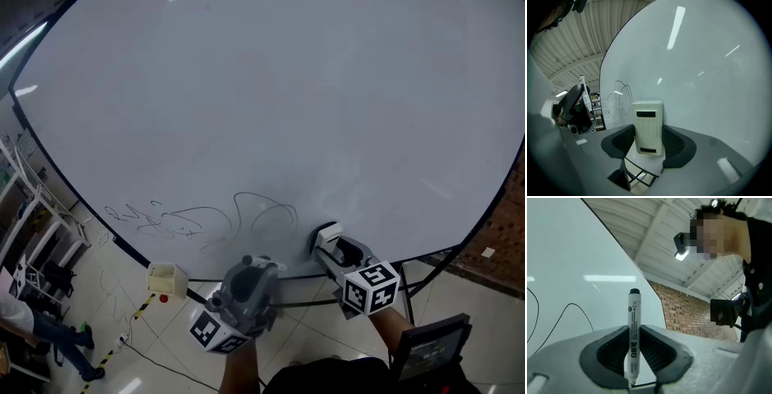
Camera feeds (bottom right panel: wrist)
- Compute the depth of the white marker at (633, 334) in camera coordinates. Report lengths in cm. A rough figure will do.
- About 10 cm.
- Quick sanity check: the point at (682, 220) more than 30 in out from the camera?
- Yes.
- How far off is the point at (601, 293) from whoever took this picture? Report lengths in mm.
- About 207 mm.
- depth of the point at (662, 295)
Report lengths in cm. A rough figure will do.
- About 170 cm.
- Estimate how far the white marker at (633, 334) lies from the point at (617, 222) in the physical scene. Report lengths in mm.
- About 1710 mm.
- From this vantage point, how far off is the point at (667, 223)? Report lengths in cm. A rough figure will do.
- About 119 cm.
